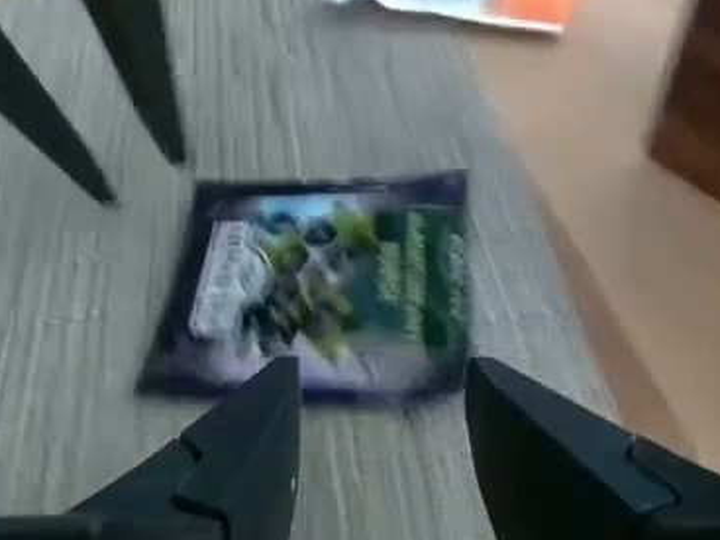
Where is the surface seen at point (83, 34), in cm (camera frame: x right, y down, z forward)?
(-11.2, -9.5, 25.1)

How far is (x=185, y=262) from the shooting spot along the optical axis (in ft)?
0.56

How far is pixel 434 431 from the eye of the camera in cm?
13.6

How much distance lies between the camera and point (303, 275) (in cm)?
16.4

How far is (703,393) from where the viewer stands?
0.438 feet

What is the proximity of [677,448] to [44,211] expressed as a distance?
18.2cm

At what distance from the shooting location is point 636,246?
156mm

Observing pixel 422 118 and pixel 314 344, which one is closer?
pixel 314 344

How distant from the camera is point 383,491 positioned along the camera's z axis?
130 millimetres

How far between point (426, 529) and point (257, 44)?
6.92 inches

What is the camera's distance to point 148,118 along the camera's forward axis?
0.15 meters

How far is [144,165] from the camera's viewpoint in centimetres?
19.8

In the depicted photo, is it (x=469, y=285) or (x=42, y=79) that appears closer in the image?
(x=469, y=285)

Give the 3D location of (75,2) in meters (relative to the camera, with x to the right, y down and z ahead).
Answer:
(-0.123, -0.115, 0.267)

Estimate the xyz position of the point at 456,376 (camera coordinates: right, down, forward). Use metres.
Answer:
(0.021, 0.024, 0.142)

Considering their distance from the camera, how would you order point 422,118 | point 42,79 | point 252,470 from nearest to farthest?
point 252,470, point 422,118, point 42,79

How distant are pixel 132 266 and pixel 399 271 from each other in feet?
0.24

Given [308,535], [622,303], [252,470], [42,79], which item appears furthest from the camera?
[42,79]

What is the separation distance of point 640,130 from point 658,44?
1.53 inches

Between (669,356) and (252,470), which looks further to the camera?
(669,356)

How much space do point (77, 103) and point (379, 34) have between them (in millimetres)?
110

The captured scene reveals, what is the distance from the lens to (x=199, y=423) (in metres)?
0.08

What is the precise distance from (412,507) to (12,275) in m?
0.13
